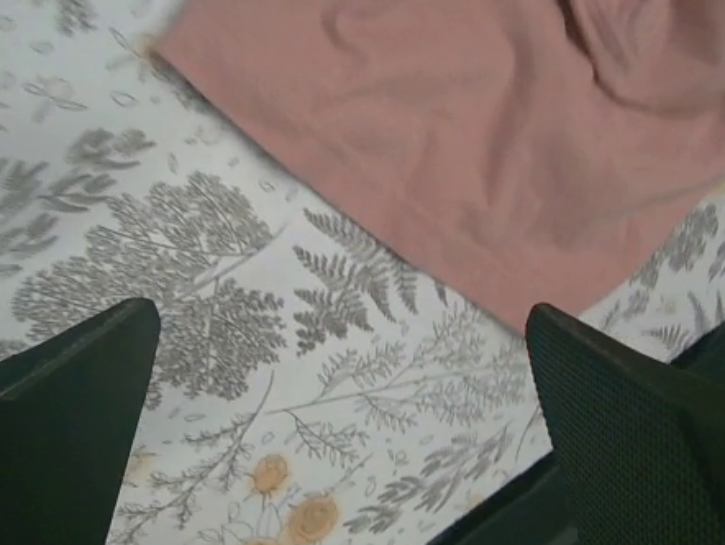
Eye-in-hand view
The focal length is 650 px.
Question: Is the pink cloth at (507, 43) within a radius of 41 cm around the gripper fingertips? Return JSON.
Answer: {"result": true}

